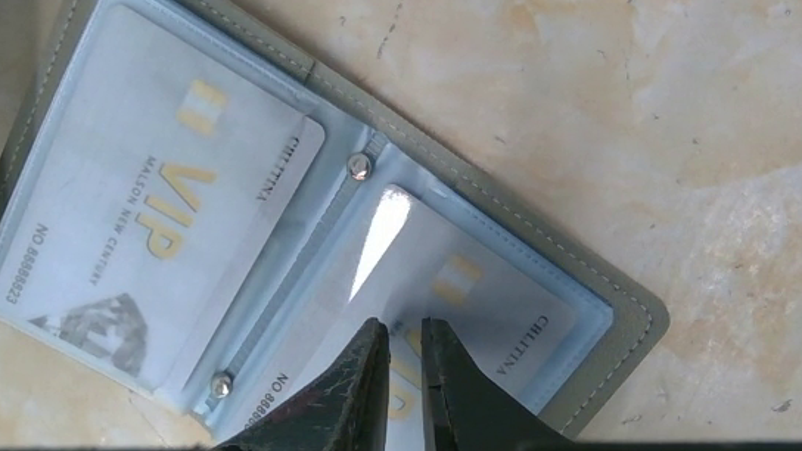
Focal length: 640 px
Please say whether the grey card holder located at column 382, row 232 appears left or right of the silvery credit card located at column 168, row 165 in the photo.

Right

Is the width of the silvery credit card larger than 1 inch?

Yes

